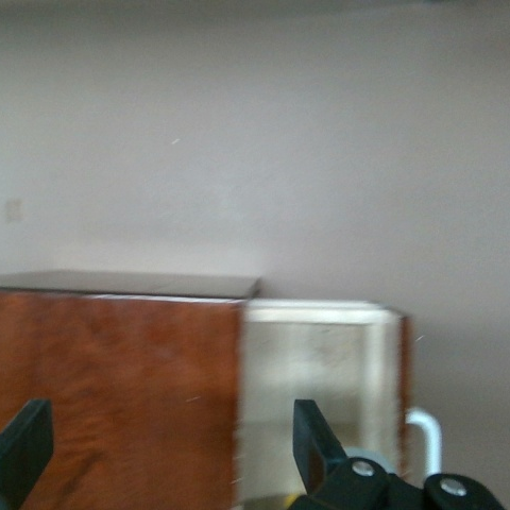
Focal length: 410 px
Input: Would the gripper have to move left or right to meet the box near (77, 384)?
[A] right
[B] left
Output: B
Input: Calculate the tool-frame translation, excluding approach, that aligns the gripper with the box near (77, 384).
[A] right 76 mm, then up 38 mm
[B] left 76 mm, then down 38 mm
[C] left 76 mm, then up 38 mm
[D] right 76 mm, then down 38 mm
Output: B
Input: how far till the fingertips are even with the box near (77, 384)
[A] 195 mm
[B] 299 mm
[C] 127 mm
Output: C
